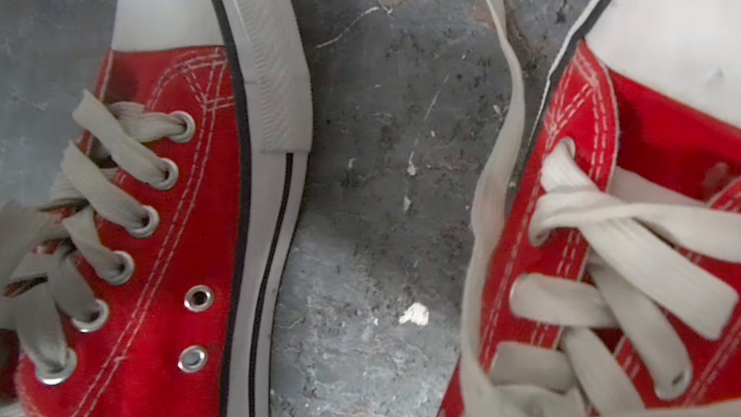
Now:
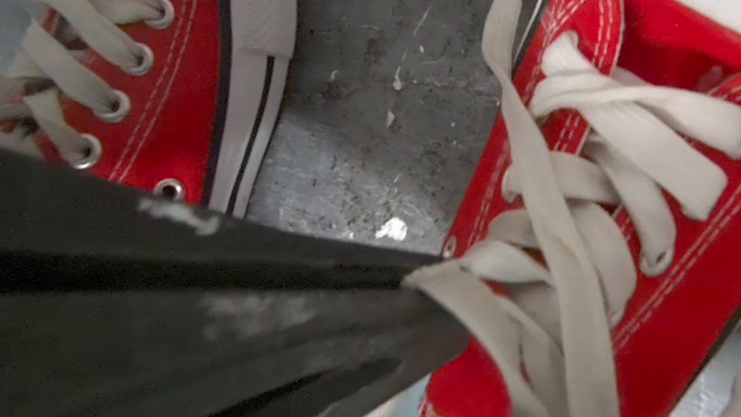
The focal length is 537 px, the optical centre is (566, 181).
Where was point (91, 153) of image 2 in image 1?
[125, 269]
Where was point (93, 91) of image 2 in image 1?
[124, 208]
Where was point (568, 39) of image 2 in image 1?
[565, 149]
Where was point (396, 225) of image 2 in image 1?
[418, 310]
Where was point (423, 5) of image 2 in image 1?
[432, 90]
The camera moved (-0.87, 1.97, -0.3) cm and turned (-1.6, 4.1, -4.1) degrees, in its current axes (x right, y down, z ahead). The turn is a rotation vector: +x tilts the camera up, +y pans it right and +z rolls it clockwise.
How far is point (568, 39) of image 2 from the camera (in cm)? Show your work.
Same point in image 1: (565, 149)
Lens distortion: small, but non-square pixels can throw off triangulation
Depth ≈ 13.3 cm
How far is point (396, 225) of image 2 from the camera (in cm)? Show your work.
Same point in image 1: (418, 310)
Lens distortion: small, but non-square pixels can throw off triangulation
Depth ≈ 19.8 cm
